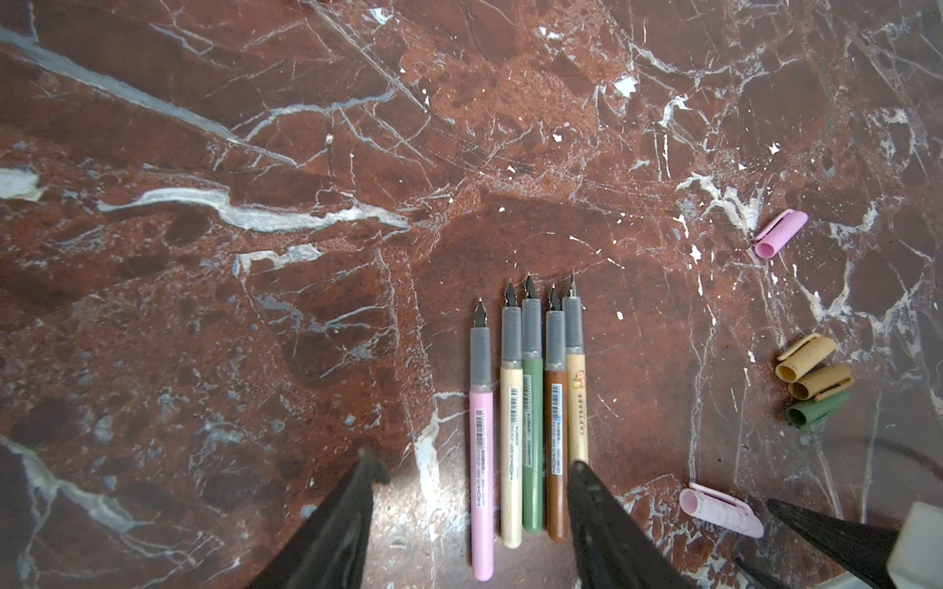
### To reach the cream pen seen at column 512, row 364, which way would the pink pen cap seen at column 790, row 219 need to slide across the image, right or left?
Left

### fingertips past the brown pen seen at column 555, row 381 after moving the gripper 0.2 m forward? Reply YES or NO.
YES

### If the robot picked up the brown pen seen at column 555, row 381 and carried it over to the pink pen cap seen at column 790, row 219, would it move up or down in the image?
Up

